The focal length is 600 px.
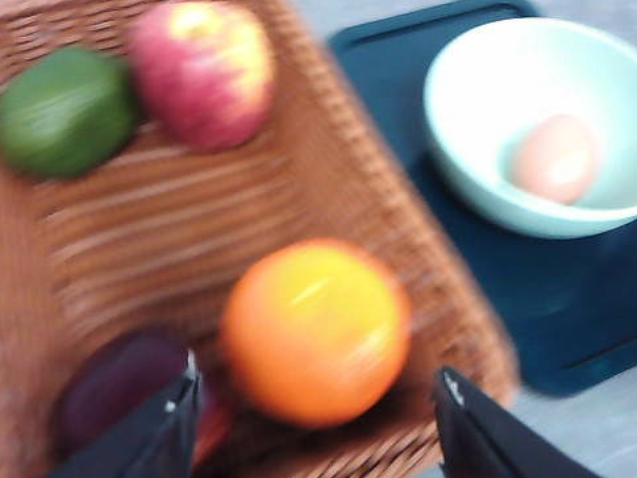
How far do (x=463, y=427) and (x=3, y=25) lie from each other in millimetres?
329

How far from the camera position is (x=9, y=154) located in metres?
0.296

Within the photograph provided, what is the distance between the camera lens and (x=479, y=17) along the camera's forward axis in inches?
17.21

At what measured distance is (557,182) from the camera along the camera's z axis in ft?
1.060

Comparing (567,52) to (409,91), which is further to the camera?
(409,91)

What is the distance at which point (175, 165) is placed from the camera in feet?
1.119

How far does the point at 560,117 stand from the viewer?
0.356 meters

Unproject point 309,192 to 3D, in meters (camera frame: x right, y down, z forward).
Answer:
(-0.005, -0.025, 0.325)

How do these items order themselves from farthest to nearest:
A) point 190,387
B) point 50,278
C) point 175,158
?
point 175,158, point 50,278, point 190,387

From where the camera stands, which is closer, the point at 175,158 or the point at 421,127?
the point at 175,158

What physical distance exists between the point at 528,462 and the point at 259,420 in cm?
19.6

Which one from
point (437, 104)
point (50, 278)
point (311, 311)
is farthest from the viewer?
point (437, 104)

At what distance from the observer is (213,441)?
0.222m

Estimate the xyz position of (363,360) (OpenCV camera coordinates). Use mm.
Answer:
(17, 46, 228)

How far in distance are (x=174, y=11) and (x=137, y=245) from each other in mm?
121

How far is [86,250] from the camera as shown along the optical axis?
0.310 m

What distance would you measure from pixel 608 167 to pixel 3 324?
1.074 feet

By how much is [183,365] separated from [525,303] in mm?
189

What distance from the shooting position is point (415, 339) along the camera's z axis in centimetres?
26.5

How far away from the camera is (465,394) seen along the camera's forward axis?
112 millimetres

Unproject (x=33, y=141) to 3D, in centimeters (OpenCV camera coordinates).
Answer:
(-13.7, -4.7, 29.0)

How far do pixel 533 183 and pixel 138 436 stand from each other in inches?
11.03
